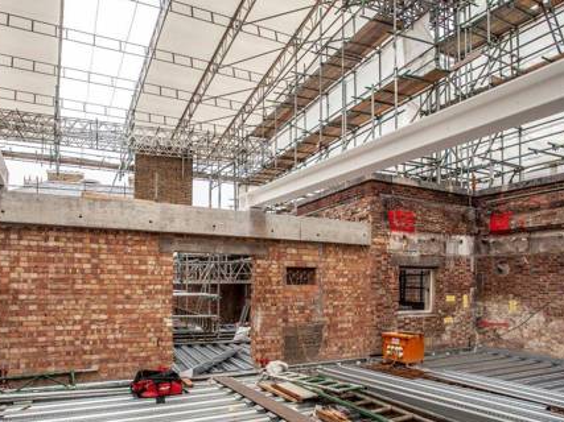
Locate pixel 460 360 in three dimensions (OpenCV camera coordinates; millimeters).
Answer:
(3884, 3269, 10022)

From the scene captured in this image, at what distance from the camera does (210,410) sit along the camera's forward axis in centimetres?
608

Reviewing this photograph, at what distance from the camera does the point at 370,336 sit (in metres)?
10.2

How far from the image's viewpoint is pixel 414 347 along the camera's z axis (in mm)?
9163

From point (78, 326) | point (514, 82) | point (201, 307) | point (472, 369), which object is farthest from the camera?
point (201, 307)

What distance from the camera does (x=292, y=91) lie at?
1554 centimetres

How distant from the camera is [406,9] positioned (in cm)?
1129

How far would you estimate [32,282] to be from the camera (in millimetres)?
7026

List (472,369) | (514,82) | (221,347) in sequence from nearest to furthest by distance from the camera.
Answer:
(514,82), (472,369), (221,347)

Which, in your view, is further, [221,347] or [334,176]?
[221,347]

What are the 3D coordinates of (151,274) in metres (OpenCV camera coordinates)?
(-2.29, 1.12, 7.91)

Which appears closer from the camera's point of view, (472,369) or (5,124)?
(472,369)

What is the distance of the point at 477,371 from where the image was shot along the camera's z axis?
29.4 feet

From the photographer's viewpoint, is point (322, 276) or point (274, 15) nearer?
point (322, 276)

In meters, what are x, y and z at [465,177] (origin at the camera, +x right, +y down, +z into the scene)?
(5.56, -1.02, 13.95)

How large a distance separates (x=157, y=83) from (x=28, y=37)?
4344 millimetres

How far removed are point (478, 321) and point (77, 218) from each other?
9.89 metres

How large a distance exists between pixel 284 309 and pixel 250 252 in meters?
1.38

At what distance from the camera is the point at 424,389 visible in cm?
727

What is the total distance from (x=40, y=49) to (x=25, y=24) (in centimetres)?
111

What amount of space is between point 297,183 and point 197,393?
12.8 ft

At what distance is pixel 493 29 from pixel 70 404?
1270 centimetres

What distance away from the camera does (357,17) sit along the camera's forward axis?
13489 mm
